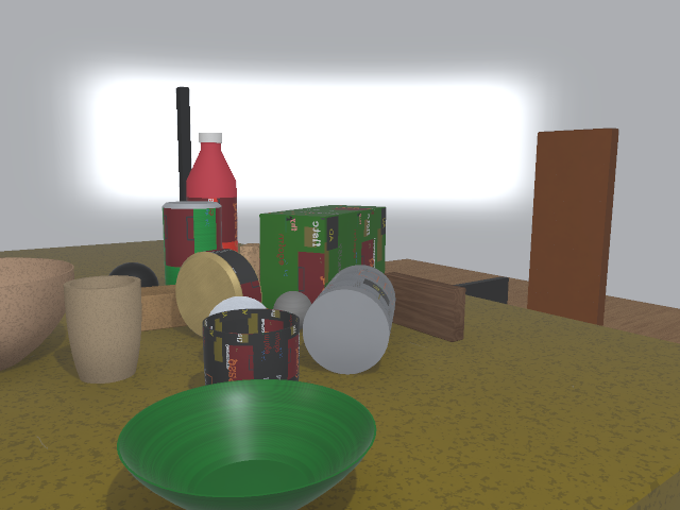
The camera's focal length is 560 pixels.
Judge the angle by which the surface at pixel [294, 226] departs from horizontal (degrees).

90

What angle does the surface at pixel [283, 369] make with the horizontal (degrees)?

89

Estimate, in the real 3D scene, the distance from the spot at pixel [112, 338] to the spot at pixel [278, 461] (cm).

18.4

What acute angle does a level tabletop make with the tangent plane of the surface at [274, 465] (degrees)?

2

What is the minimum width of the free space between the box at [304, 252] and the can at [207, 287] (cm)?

8.6

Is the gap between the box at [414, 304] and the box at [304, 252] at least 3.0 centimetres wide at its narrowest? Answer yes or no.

Yes

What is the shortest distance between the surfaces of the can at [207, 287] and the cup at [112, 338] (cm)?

7.5

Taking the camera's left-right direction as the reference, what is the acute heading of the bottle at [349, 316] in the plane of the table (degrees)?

82

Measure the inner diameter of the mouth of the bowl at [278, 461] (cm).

11.9

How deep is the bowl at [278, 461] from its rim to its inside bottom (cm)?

3.3

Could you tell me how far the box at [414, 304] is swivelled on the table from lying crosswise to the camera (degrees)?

53

